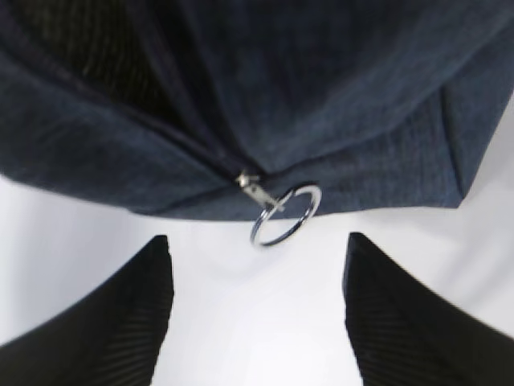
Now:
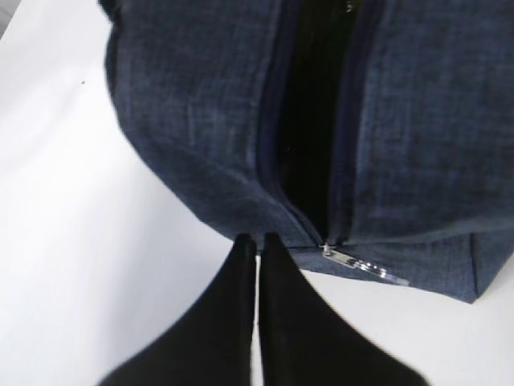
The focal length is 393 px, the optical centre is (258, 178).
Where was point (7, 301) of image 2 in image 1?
out of view
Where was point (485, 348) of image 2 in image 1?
[435, 257]
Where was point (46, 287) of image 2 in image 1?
out of view
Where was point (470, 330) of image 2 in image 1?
[416, 238]
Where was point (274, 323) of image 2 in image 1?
on the gripper
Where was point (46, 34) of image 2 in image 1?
out of view
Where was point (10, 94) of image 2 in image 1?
out of view
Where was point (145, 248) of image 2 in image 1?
[47, 199]
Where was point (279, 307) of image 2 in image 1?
on the gripper
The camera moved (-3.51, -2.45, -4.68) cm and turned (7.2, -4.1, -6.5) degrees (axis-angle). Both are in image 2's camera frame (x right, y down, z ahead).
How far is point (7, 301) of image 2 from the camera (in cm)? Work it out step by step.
Same point in image 1: out of view, so can't triangulate
Depth by eye ≈ 38.6 cm
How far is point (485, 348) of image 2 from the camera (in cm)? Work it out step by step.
Same point in image 1: (435, 257)
Lens distortion: small
Corrected for the turn = (435, 257) rotated by (-7.2, 4.1, 6.5) degrees = (464, 337)
Disparity in x = 464 - 485 = -21 px
Pixels from centre = 464 - 258 = 206 px
Depth = (focal length · move right - pixels from centre · move ahead) / disparity = (393 · (-3.51) - 206 · (-4.68)) / (-21) = (-1379.43 - (-964.08)) / (-21) = -415.35 / (-21) = 19.8 cm
